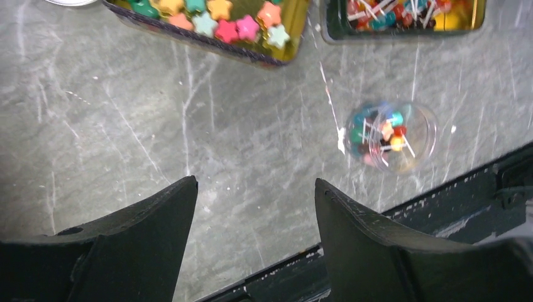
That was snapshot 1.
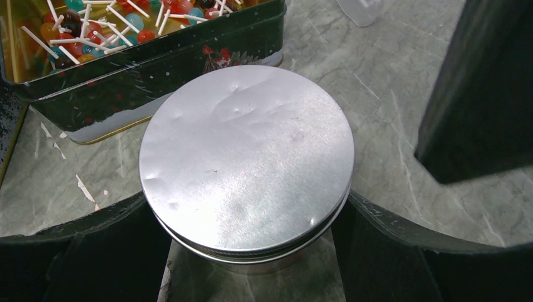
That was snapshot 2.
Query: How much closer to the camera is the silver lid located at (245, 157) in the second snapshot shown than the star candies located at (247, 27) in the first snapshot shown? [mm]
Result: 170mm
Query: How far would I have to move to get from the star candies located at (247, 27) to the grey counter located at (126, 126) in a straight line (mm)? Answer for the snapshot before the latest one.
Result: Approximately 158mm
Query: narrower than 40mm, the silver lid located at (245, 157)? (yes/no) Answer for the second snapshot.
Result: No
